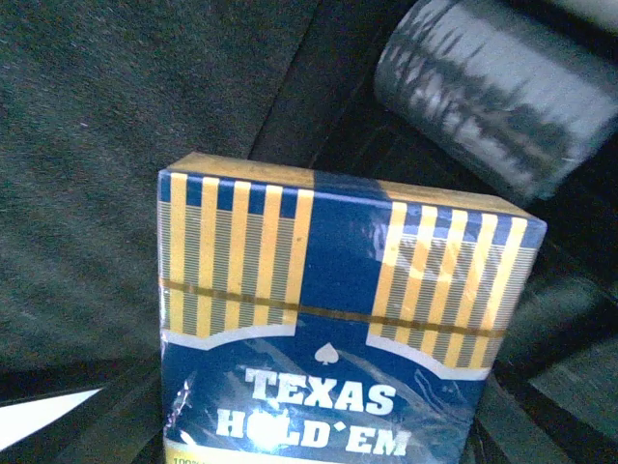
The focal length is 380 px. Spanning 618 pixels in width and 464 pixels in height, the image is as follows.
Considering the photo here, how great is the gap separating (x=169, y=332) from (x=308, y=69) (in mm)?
95

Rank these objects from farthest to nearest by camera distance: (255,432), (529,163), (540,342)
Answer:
1. (540,342)
2. (529,163)
3. (255,432)

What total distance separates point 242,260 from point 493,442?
2.28 inches

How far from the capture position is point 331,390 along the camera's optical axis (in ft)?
0.214

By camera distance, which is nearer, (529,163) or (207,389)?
(207,389)

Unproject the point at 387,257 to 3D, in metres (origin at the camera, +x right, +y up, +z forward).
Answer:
(0.012, -0.004, 0.060)

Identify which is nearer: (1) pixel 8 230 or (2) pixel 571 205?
(2) pixel 571 205

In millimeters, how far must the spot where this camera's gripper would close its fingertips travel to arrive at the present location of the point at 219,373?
35

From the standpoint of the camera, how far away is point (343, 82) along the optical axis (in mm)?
122

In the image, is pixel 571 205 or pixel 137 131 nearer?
pixel 571 205

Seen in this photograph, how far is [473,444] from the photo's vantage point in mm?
77

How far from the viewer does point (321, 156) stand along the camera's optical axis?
0.449ft

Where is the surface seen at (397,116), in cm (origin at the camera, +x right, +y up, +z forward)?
(2.8, 3.7, 12.1)

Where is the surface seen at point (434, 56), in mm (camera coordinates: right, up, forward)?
(33, 46, 98)

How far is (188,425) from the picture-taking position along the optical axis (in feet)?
0.227

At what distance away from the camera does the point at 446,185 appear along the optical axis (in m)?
0.124

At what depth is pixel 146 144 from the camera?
13.0 cm

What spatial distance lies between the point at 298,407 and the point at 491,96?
0.083 m

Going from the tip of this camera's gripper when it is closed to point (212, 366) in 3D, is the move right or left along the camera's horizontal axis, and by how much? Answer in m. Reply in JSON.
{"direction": "left", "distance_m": 0.018}

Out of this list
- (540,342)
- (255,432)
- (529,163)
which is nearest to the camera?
(255,432)

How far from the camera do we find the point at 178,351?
0.221 ft

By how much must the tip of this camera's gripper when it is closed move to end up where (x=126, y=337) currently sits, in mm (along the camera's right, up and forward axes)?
(-101, -24, 108)

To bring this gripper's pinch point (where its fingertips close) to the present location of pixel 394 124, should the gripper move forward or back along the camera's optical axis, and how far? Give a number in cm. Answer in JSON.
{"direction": "forward", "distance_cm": 2.8}

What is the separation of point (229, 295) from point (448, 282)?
36mm

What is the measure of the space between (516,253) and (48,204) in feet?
0.468

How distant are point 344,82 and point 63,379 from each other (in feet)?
0.668

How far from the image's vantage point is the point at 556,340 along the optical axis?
0.380ft
